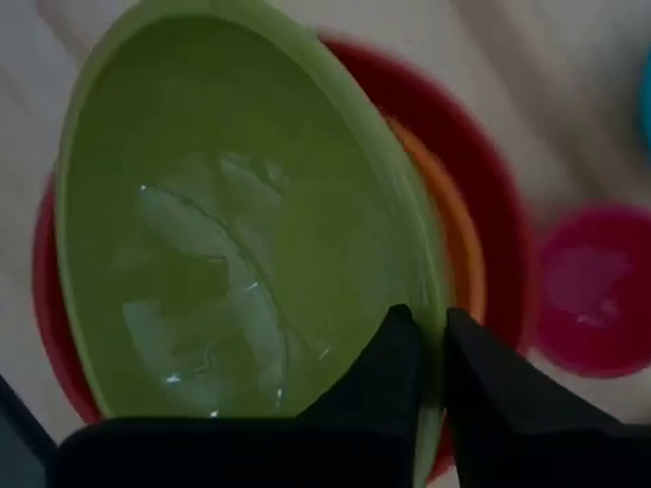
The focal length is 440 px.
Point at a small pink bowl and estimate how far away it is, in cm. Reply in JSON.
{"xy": [616, 300], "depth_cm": 30.1}
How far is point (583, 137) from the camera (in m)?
0.316
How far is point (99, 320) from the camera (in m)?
0.181
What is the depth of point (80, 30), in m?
0.317
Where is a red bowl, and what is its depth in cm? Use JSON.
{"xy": [407, 96], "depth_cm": 21.8}
